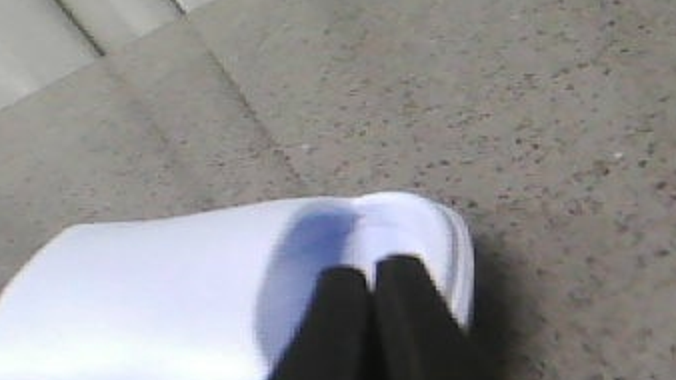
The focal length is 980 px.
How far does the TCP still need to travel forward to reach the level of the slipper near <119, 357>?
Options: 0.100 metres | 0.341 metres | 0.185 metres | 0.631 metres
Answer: 0.100 metres
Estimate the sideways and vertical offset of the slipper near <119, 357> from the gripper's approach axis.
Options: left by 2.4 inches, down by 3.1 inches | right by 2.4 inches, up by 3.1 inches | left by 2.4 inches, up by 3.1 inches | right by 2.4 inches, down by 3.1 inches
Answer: left by 2.4 inches, down by 3.1 inches
